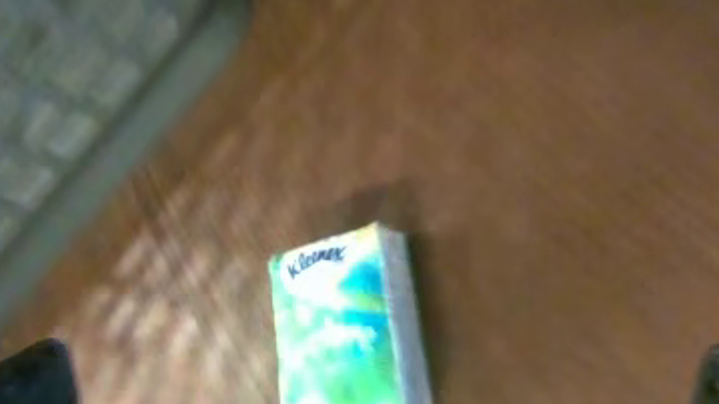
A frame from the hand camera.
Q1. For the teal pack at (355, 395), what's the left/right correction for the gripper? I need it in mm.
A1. 10 mm to the left

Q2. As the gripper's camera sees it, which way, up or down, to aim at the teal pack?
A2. Down

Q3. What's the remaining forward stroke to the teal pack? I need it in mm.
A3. 97 mm

